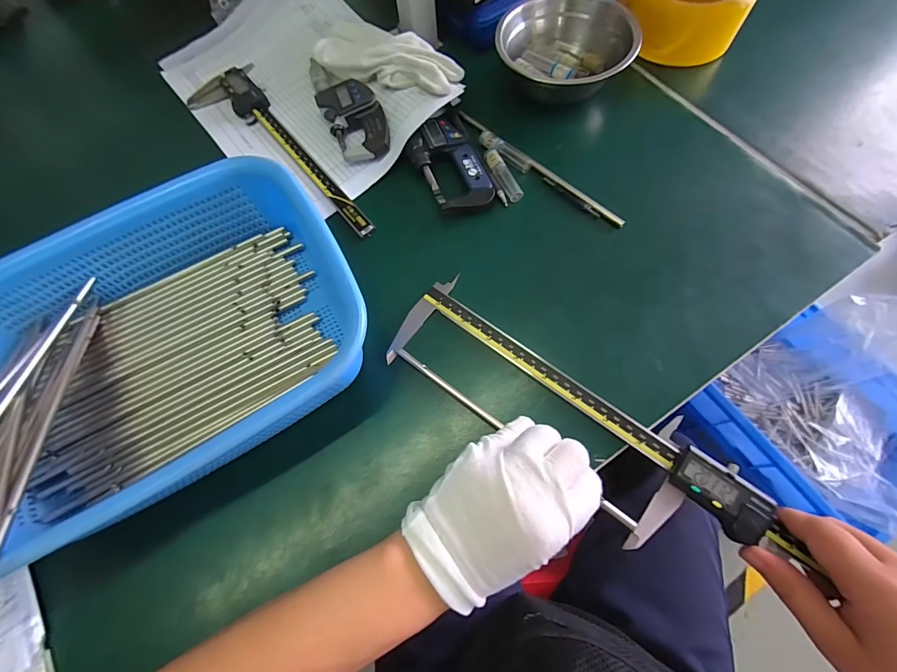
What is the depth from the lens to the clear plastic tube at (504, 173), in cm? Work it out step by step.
Opposite edges: (485, 151), (516, 202)
Actual span parallel to the image plane ≈ 5.5 cm
Span in pixels = √((516 − 485)² + (202 − 151)²) = 60 px
Focal length ≈ 390 px
Distance from the camera = focal length × actual span ÷ span in pixels = 390 × 5.5 ÷ 60 = 35.8 cm
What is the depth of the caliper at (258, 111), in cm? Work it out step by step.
Opposite edges: (193, 93), (374, 228)
Actual span parallel to the image plane ≈ 22.9 cm
Span in pixels = √((374 − 193)² + (228 − 93)²) = 226 px
Distance from the camera = focal length × actual span ÷ span in pixels = 390 × 22.9 ÷ 226 = 39.5 cm
